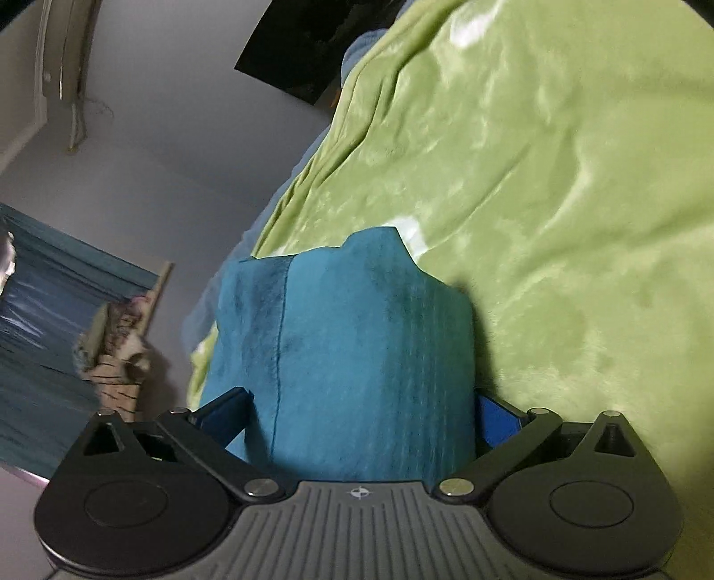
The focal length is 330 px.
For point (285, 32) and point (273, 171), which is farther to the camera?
point (273, 171)

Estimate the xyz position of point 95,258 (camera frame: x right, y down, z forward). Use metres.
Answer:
(-1.850, -0.371, 1.713)

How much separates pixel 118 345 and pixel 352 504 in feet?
7.279

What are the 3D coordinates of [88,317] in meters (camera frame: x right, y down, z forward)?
(-1.888, 0.038, 1.695)

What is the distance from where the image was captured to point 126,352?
161.9 centimetres

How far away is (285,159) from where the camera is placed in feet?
6.639

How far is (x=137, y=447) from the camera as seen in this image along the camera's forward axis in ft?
0.197

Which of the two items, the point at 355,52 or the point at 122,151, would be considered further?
the point at 122,151

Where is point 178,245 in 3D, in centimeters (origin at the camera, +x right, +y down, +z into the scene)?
(-131.8, -46.8, 205.1)

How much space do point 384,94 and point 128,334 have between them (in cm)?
207.1

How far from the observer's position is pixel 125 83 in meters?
1.395

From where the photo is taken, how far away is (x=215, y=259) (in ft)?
7.145

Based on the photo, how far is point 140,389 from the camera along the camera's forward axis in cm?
159.1

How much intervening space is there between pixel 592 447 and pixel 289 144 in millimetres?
2229

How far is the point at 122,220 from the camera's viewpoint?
1.845m

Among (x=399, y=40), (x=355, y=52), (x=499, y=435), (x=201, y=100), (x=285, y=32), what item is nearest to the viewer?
(x=499, y=435)

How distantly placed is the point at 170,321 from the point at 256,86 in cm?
154.7

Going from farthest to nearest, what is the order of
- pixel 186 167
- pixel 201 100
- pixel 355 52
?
pixel 186 167 → pixel 201 100 → pixel 355 52

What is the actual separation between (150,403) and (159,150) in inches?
71.08

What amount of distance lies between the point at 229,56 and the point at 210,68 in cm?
14.7

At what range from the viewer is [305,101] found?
1.636 m

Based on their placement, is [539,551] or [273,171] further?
[273,171]

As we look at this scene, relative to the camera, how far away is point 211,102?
162.8 centimetres
